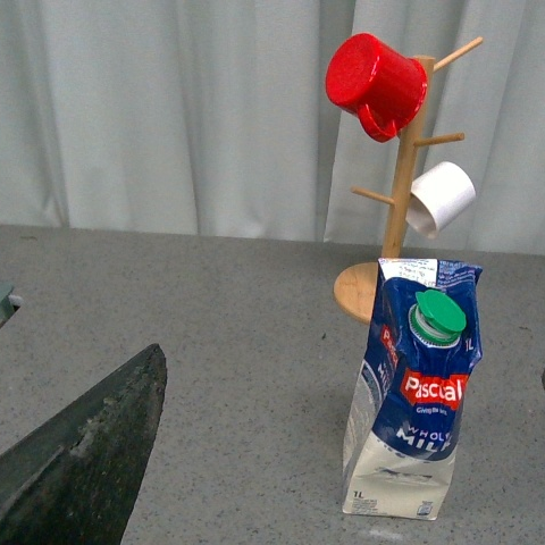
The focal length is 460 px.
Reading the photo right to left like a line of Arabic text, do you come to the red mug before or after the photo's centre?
before

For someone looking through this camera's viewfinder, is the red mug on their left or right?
right

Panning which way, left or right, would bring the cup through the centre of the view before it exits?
right

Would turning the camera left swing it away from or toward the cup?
away from

